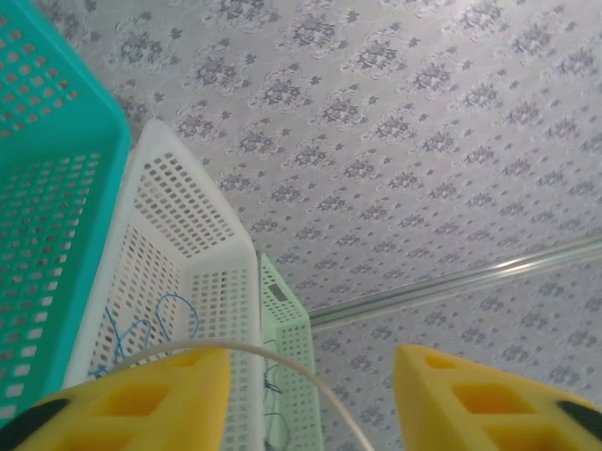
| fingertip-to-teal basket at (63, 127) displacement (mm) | left: 216 / up: 12 / forward: 254 |
